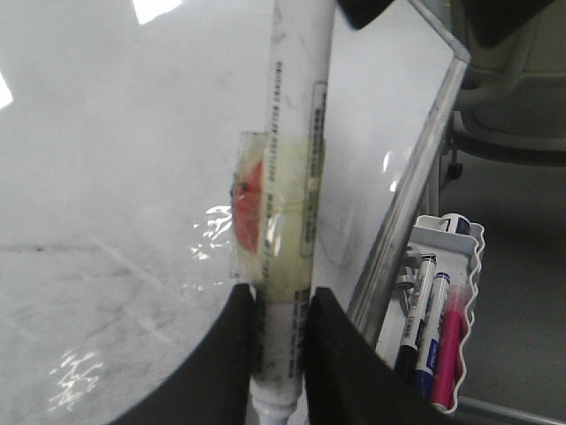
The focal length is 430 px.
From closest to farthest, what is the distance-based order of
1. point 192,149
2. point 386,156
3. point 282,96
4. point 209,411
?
point 209,411, point 282,96, point 192,149, point 386,156

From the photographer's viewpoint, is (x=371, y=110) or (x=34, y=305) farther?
(x=371, y=110)

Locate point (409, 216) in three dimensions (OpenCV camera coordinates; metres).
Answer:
(0.085, 0.015, 0.294)

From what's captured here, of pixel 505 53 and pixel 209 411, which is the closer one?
pixel 209 411

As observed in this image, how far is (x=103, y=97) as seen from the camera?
20.4 centimetres

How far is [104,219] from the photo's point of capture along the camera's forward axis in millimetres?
177

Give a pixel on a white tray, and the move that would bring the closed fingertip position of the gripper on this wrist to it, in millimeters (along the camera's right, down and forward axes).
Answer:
(469, 266), offset (197, 43, 350)

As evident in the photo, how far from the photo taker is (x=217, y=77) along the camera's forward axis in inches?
10.13

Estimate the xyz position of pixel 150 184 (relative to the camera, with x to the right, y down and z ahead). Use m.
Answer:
(-0.060, -0.005, 0.196)

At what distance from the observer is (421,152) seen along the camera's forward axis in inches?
13.77

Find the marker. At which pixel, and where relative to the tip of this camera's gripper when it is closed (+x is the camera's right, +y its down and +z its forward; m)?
(296, 133), offset (0.003, -0.046, -0.023)

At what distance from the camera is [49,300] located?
0.153 metres

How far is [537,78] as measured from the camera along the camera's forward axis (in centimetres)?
91.2

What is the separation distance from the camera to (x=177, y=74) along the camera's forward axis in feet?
0.784

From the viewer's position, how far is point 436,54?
0.472 meters

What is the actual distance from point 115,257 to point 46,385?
0.161ft

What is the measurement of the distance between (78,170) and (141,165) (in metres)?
0.027

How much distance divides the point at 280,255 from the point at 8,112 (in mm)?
140

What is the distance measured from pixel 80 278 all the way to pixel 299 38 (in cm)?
12.3
